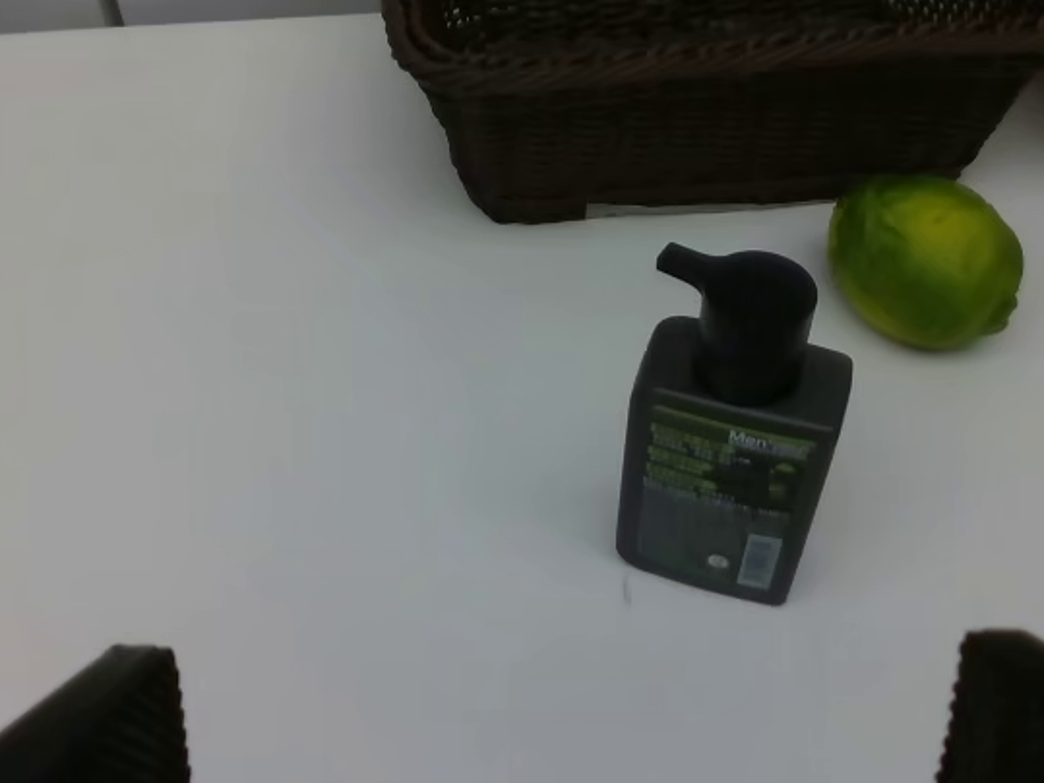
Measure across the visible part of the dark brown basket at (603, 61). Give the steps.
Physical size ≈ 26.0 cm
Edges: (405, 69), (1037, 69)
Apparent size = 1037 - 405 = 632 px
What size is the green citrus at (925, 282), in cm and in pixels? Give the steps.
Physical size ≈ 6.9 cm
Edges: (925, 177), (925, 347)
Apparent size = 347 - 177 = 170 px
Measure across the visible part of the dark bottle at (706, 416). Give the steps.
Physical size ≈ 6.1 cm
Edges: (632, 402), (836, 441)
Apparent size = √((836 - 632)² + (441 - 402)²) = 208 px
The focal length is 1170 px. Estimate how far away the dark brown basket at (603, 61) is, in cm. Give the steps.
Depth = focal length × physical size / apparent size = 1170 × 26.0 / 632 = 48.1 cm
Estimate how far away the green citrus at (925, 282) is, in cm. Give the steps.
Depth = focal length × physical size / apparent size = 1170 × 6.9 / 170 = 47.5 cm
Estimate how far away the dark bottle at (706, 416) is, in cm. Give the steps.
Depth = focal length × physical size / apparent size = 1170 × 6.1 / 208 = 34.3 cm
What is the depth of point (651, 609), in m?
0.413
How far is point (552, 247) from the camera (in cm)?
53.0
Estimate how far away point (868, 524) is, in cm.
43.7
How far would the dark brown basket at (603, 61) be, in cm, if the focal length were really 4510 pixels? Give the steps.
Depth = focal length × physical size / apparent size = 4510 × 26.0 / 632 = 185.5 cm
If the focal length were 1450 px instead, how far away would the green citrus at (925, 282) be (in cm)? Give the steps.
Depth = focal length × physical size / apparent size = 1450 × 6.9 / 170 = 58.9 cm
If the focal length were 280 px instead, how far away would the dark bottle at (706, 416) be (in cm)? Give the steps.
Depth = focal length × physical size / apparent size = 280 × 6.1 / 208 = 8.2 cm
